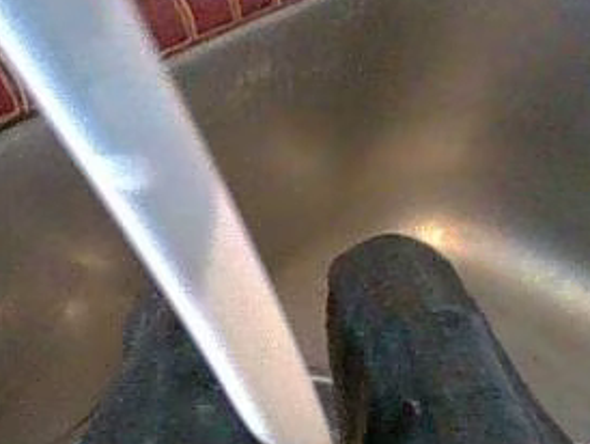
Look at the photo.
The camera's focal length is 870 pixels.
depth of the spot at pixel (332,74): 306 mm
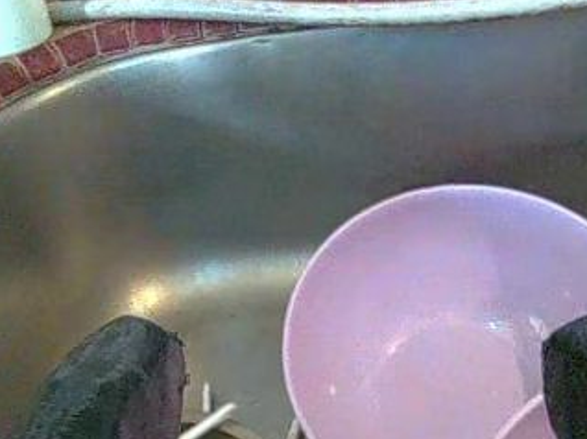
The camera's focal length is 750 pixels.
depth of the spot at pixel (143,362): 84 mm
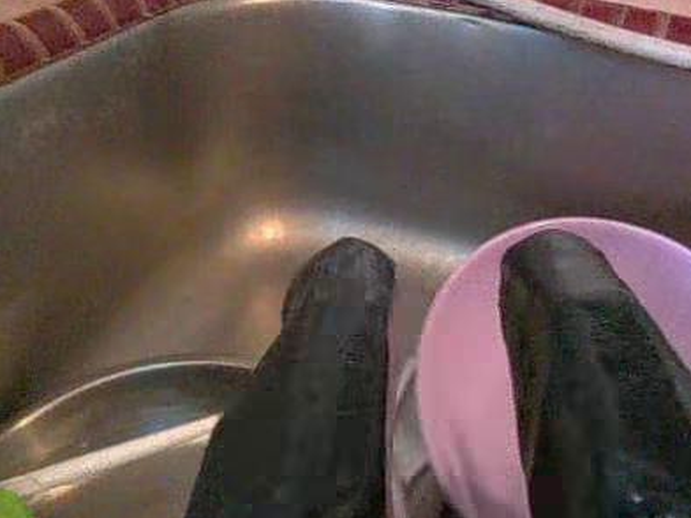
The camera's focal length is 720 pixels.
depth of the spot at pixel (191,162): 334 mm
